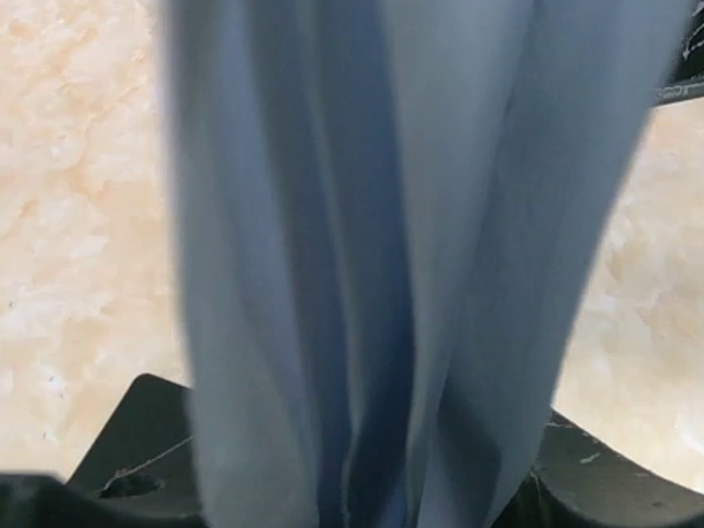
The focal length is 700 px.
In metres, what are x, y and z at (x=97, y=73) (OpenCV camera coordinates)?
(-0.172, -0.129, 0.484)

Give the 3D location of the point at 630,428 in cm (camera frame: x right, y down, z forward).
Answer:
(12.7, 7.5, 31.0)

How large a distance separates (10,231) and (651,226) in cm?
35.9

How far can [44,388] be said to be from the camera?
34.2 cm

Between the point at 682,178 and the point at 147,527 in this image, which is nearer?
the point at 147,527

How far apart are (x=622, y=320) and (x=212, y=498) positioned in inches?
12.29

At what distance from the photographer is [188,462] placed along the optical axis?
0.279 feet

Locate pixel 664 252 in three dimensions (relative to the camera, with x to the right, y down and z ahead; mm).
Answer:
(169, -6, 368)

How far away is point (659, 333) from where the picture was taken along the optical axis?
0.338m

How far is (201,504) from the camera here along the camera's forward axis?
0.067 m

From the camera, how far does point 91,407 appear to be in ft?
1.098

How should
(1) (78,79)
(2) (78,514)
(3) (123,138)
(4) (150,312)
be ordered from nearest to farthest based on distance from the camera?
(2) (78,514) < (4) (150,312) < (3) (123,138) < (1) (78,79)

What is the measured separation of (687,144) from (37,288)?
1.254ft

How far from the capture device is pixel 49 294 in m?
0.376

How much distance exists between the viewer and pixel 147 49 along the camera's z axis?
0.499 metres

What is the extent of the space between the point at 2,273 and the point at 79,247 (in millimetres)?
41

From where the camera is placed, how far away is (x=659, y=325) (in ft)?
1.120

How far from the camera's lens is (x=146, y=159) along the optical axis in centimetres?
43.2

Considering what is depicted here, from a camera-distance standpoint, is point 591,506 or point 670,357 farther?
point 670,357

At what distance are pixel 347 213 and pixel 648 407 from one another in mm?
295

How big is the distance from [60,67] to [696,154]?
1.386ft

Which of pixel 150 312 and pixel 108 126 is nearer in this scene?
pixel 150 312

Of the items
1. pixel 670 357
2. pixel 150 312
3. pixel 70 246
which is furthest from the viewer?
pixel 70 246
